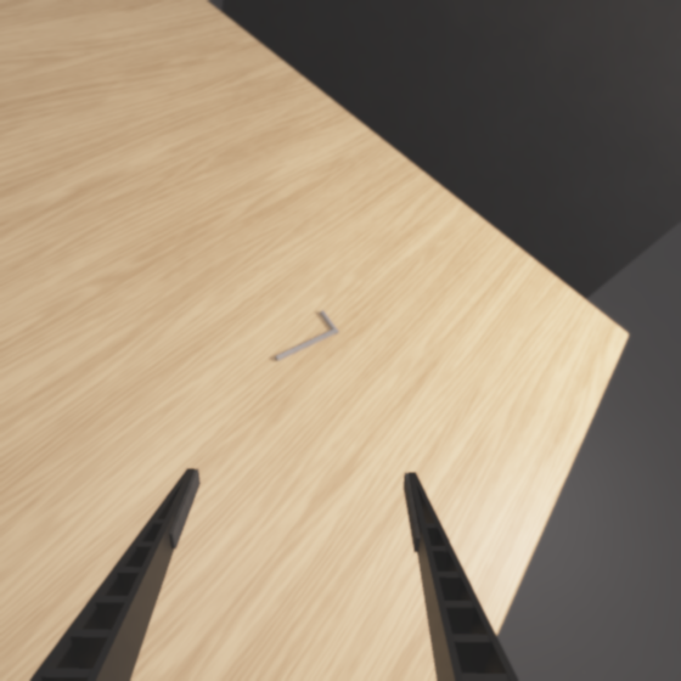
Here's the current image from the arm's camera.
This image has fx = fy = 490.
**Say the depth of the hex key near (311, 341).**
Roughly 0.315 m from the viewpoint.

**Say the depth of the surface at (648, 7).**
Roughly 0.515 m from the viewpoint.

**Say the depth of the surface at (529, 555).**
Roughly 0.289 m from the viewpoint.

**Say the depth of the surface at (241, 380).**
Roughly 0.289 m from the viewpoint.

**Say the depth of the surface at (606, 51).**
Roughly 0.556 m from the viewpoint.

**Say the depth of the surface at (504, 645).**
Roughly 0.971 m from the viewpoint.

